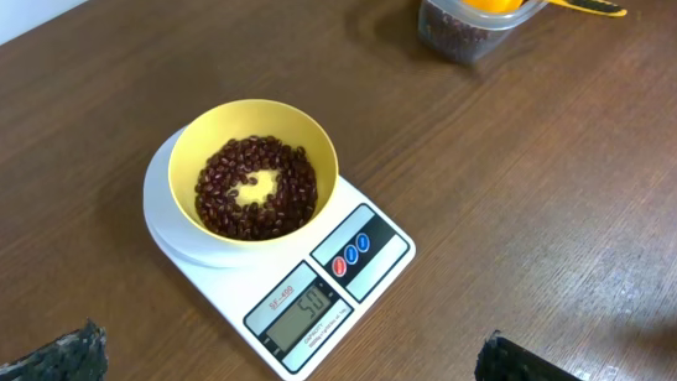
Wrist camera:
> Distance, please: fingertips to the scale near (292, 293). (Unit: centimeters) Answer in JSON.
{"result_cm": 22}
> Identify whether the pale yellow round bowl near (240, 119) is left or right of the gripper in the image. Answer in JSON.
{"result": "left"}
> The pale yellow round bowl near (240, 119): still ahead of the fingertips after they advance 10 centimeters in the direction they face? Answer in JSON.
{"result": true}
